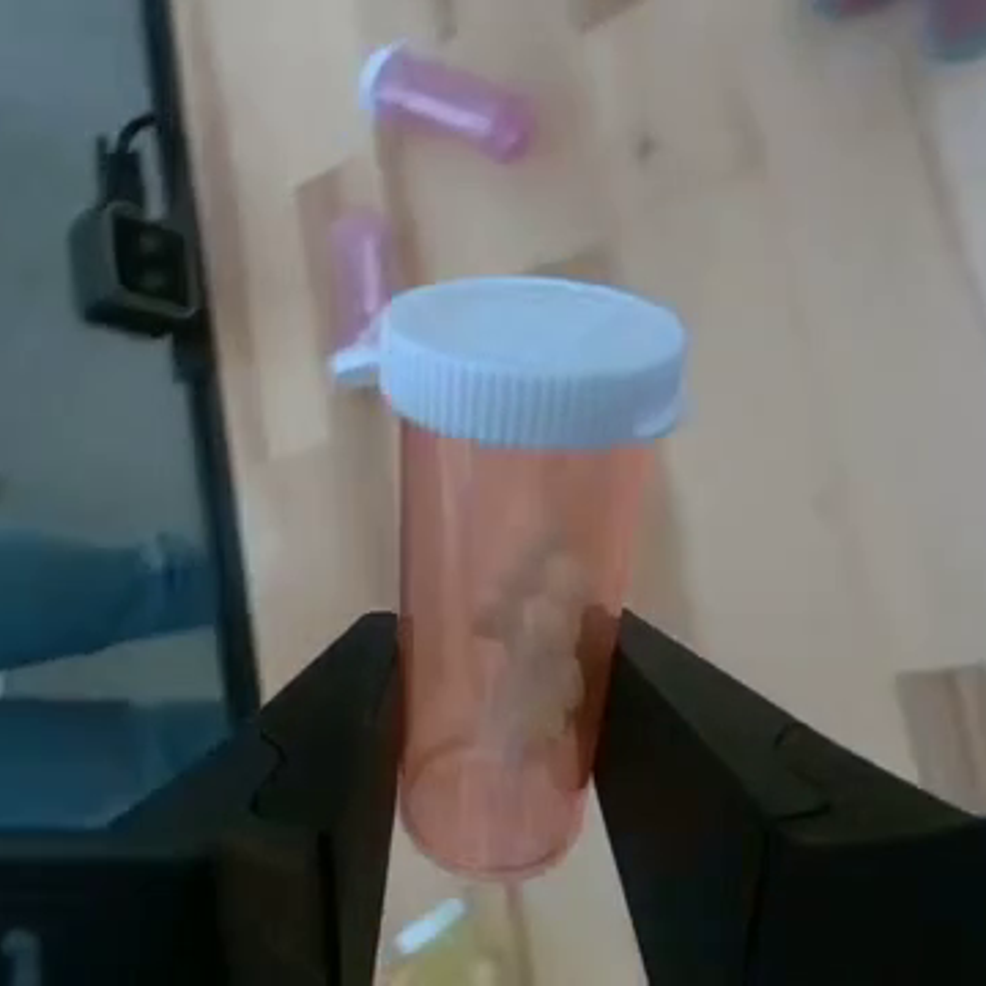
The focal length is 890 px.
The estimated depth of the pale orange-pink medicine bottle at pixel <508, 658> from the camera is 9 cm.
